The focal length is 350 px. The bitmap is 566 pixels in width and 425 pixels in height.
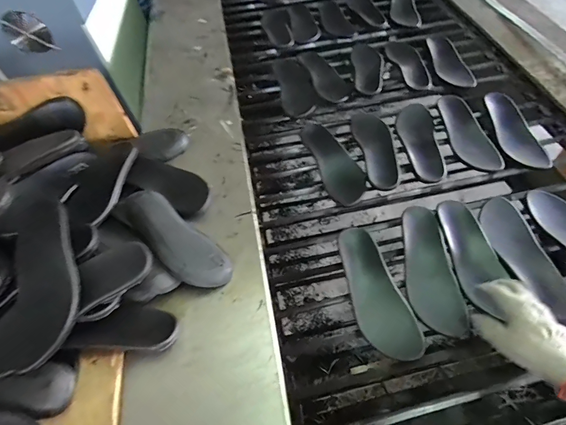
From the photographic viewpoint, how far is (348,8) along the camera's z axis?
114.8cm

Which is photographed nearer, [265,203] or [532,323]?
[532,323]

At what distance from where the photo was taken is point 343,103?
89.6 centimetres

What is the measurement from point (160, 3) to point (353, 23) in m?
0.703

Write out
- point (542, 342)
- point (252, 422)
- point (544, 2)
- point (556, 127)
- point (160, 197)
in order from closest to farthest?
1. point (542, 342)
2. point (252, 422)
3. point (160, 197)
4. point (556, 127)
5. point (544, 2)

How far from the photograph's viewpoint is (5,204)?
58.6 cm

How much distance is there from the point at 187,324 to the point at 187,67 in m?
0.756

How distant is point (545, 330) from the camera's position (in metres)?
0.411

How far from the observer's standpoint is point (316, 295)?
1356 mm

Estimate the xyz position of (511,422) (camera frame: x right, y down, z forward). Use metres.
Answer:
(0.453, 0.417, 0.656)

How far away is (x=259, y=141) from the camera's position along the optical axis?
38.52 inches

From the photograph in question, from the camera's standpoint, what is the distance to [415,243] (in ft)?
2.089

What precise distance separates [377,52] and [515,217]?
2.160 feet

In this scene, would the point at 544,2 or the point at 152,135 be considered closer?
the point at 152,135

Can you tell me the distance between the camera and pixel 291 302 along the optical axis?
1366mm

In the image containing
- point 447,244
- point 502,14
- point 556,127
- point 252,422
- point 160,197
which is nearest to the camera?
point 252,422

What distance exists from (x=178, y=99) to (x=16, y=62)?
0.557m

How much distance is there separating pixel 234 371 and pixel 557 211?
2.191ft

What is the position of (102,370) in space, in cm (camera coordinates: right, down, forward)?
(-27.8, 24.4, 56.3)

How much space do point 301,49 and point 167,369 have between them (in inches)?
37.69

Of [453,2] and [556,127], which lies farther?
[453,2]

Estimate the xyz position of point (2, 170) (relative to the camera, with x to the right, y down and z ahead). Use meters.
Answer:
(-0.502, -0.075, 0.670)

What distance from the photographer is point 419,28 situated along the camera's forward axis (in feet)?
3.510
